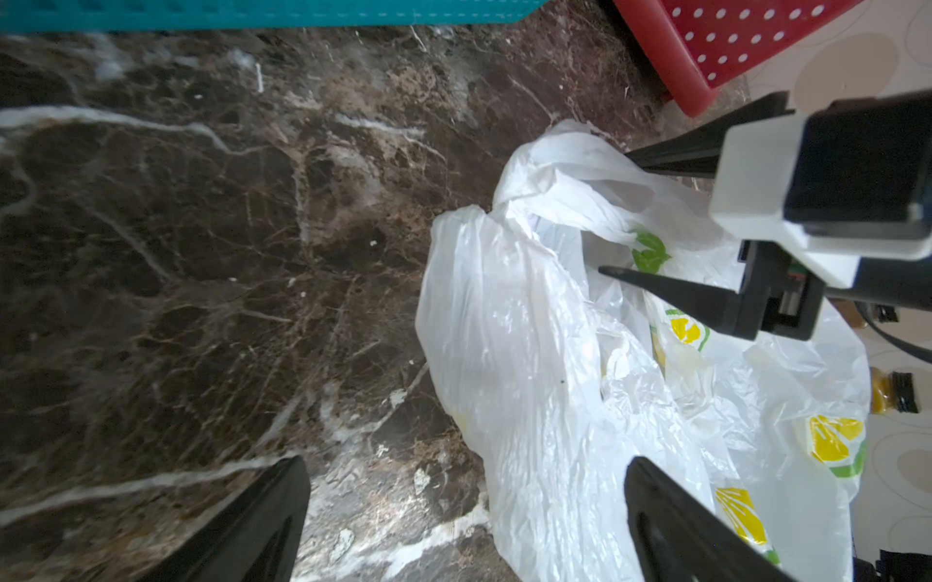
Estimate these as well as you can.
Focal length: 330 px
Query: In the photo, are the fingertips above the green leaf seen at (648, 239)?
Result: no
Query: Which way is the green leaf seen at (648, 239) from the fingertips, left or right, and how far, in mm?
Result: 120 millimeters right
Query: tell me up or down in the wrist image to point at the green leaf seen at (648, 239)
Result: up
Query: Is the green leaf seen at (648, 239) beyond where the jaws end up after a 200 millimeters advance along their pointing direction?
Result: no
